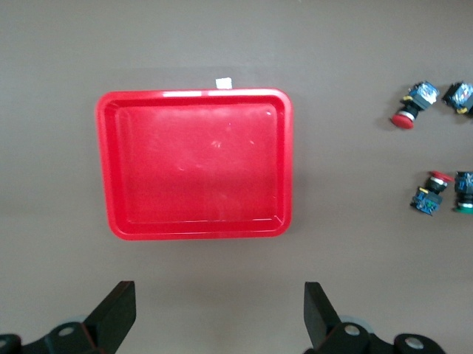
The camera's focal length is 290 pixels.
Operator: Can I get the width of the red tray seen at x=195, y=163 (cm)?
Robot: 33.2
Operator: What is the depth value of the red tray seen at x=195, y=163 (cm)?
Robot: 52.4
